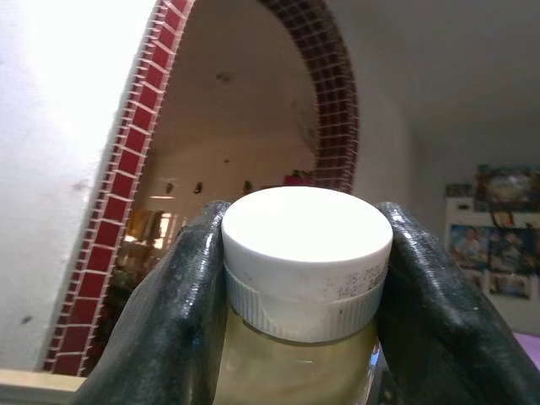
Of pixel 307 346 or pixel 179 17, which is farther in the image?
pixel 179 17

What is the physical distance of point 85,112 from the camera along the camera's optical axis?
0.721 meters

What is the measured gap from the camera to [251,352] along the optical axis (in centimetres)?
7.4

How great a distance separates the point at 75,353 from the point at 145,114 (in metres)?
0.519

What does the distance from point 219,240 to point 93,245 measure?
0.725 m

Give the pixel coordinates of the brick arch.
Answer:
(325, 93)

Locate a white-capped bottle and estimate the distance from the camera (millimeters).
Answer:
(305, 253), 64 millimeters

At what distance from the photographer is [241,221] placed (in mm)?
76

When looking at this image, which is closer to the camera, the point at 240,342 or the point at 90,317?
the point at 240,342

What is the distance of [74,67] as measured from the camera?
2.332ft

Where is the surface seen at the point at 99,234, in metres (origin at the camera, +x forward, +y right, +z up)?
(0.713, -0.352, -0.077)

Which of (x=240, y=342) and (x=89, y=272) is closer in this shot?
(x=240, y=342)

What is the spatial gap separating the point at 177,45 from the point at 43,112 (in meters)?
0.354

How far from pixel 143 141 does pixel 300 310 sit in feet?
2.590

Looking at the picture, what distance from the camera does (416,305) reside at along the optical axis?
0.063m

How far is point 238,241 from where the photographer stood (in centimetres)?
6.8

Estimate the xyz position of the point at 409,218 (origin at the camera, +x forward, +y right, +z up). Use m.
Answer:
(0.079, 0.032, -0.005)

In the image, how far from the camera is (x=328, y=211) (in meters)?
0.079

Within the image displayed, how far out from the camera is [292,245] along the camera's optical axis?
0.218 ft
